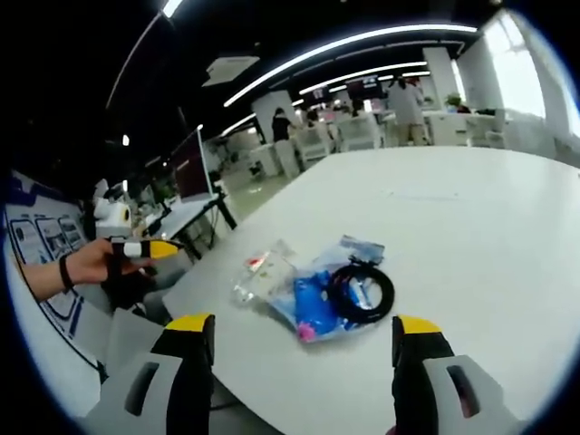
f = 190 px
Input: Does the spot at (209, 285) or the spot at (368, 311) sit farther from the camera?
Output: The spot at (209, 285)
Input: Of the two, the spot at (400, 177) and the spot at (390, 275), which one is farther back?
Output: The spot at (400, 177)
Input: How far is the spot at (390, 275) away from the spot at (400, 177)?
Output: About 0.443 m
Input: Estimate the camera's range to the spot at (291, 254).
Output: About 0.449 m
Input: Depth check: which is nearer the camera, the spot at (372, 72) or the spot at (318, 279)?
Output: The spot at (318, 279)
